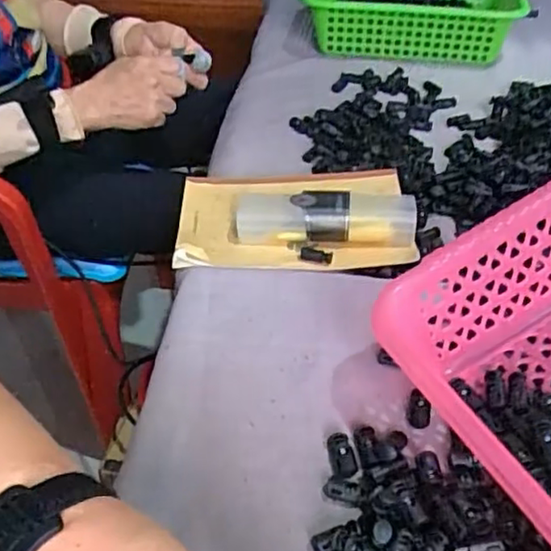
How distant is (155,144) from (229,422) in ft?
1.56

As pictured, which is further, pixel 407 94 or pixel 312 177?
pixel 407 94

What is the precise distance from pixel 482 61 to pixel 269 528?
0.75 meters

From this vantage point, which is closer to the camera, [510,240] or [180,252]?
[510,240]

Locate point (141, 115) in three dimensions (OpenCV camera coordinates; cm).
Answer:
(-15.7, -18.5, 77.2)

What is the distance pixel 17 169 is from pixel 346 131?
0.39 m

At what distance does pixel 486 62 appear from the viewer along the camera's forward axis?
0.90 m

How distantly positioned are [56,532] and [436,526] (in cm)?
19.4

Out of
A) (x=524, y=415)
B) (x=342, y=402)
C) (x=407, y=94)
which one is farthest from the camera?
(x=407, y=94)

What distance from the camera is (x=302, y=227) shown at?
22.19 inches

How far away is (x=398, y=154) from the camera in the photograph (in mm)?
697

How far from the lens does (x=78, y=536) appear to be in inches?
10.22

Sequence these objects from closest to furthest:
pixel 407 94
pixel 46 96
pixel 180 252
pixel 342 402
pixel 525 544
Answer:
1. pixel 525 544
2. pixel 342 402
3. pixel 180 252
4. pixel 46 96
5. pixel 407 94

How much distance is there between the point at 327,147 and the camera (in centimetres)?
70.8

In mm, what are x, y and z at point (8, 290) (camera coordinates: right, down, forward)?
(-363, 22, 877)

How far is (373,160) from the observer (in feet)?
2.18

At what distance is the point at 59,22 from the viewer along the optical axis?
0.92 meters

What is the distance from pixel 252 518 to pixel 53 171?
0.57 metres

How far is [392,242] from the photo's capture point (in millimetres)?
562

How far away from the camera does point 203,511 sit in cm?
36.2

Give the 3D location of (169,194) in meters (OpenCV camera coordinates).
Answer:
(-0.135, -0.102, 0.831)

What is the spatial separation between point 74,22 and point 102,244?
321mm
